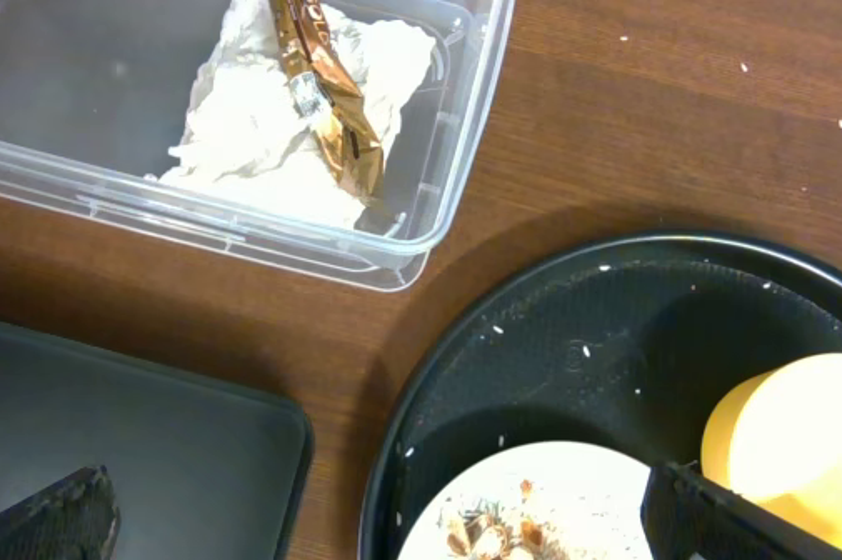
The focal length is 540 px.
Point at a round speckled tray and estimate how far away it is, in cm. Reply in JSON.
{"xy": [596, 355], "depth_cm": 31.8}
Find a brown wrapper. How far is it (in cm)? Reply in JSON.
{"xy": [325, 92], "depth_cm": 29.7}
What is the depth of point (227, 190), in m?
0.312
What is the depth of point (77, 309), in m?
0.320
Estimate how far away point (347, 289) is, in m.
0.325
